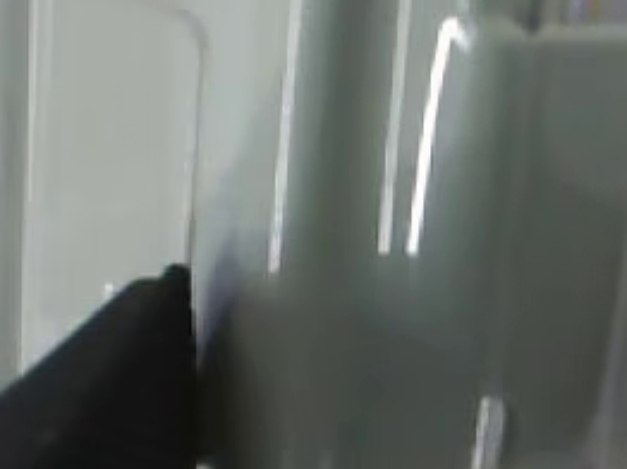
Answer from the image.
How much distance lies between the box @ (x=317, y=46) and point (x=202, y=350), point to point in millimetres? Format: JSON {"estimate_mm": 37}
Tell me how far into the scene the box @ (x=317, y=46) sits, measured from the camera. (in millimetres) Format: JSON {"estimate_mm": 95}
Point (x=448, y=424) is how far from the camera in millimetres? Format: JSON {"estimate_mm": 99}
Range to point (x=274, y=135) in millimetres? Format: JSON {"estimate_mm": 101}
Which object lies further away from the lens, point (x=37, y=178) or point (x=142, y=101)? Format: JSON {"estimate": "point (x=37, y=178)"}
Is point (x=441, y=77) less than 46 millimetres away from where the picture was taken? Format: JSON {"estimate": false}
